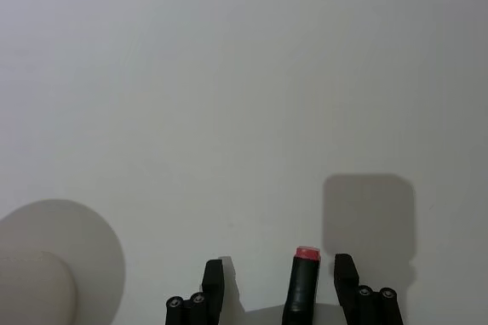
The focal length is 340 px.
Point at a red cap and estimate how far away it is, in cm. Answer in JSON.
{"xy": [305, 252], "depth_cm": 17.9}
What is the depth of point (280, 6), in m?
0.225
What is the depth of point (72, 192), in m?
0.202
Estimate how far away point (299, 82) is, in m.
0.211
